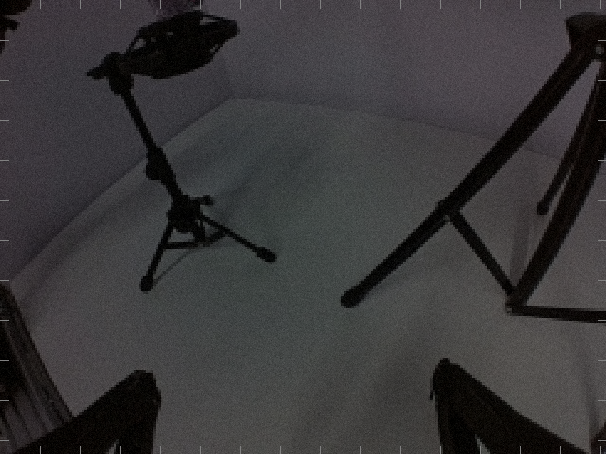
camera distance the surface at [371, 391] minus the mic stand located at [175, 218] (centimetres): -10.0
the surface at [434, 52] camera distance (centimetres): 48.0
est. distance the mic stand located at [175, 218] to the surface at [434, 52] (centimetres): 49.8
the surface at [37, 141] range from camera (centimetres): 46.3
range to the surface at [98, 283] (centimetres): 42.5
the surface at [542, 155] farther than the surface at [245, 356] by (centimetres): 13.2
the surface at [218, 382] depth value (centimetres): 29.8
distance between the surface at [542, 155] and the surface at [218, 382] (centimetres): 60.0
